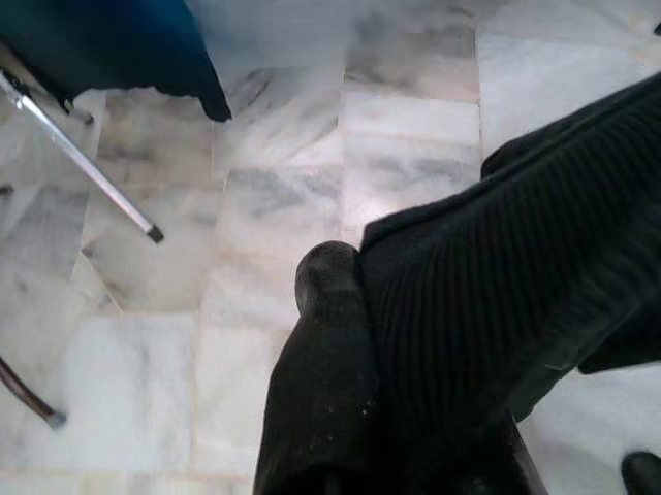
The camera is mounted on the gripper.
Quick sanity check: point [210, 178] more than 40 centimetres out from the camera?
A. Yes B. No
A. Yes
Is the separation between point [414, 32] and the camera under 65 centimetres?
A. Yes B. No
B. No
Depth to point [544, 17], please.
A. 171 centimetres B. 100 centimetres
B. 100 centimetres
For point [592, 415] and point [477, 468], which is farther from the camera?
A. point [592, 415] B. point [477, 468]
A. point [592, 415]
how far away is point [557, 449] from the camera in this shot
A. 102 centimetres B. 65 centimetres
B. 65 centimetres
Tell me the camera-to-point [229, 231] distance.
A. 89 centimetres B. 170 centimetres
A. 89 centimetres
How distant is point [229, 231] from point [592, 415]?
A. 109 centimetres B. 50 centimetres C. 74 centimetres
C. 74 centimetres
